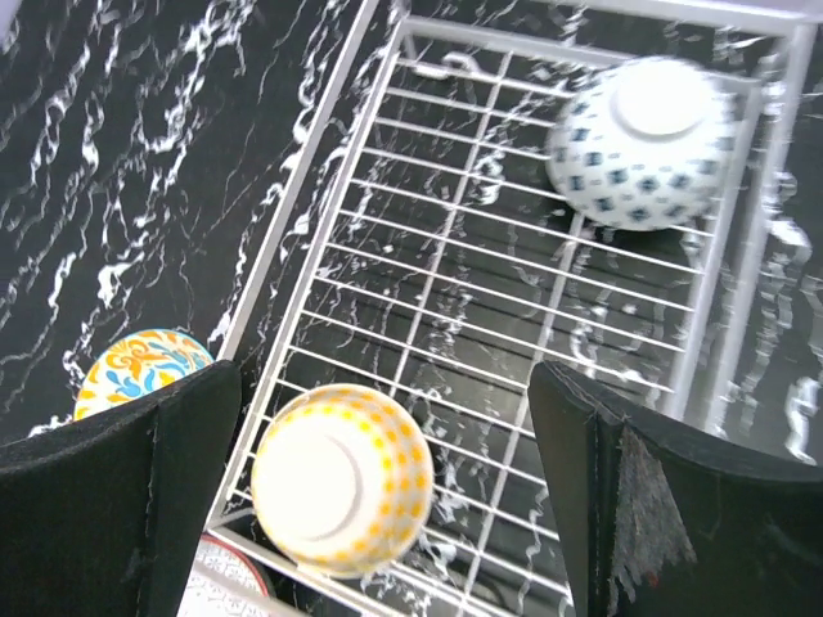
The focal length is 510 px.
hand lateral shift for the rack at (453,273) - 4.3 cm right
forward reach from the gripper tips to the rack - 19.3 cm
